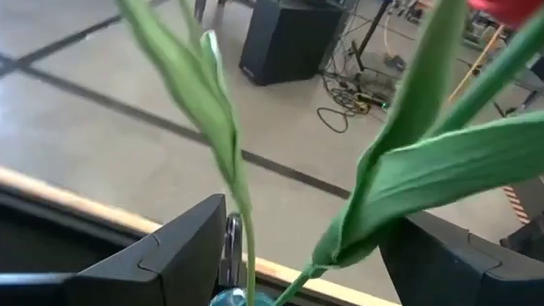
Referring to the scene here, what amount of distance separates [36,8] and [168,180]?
1659mm

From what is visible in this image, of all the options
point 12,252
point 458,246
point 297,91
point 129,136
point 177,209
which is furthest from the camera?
point 297,91

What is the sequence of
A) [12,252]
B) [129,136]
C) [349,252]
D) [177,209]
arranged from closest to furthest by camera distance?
[349,252]
[12,252]
[177,209]
[129,136]

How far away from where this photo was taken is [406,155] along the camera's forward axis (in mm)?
76

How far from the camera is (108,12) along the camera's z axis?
231.0cm

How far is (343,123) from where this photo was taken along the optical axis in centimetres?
219.9

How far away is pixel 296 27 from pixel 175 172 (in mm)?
1213

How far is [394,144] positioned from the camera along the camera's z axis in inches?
3.31

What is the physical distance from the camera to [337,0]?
233.1 cm

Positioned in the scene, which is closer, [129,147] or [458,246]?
[458,246]

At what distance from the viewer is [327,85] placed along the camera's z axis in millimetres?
2549

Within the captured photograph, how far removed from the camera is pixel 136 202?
4.245 feet

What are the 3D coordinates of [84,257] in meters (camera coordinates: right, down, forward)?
(-0.168, 0.093, 0.280)

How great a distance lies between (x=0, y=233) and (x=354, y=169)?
5.771 ft

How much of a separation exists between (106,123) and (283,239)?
3.366 ft

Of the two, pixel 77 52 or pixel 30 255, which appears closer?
pixel 30 255

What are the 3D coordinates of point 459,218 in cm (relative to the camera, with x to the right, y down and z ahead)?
(111.9, 39.3, 182.9)

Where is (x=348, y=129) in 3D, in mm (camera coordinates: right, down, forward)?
(529, -164, 2169)

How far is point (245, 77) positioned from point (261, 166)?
858 mm

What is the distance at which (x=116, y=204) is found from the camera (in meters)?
1.259

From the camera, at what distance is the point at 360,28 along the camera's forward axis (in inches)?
134.38

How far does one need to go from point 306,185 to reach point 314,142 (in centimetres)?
37.6

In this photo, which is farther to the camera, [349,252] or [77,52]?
[77,52]
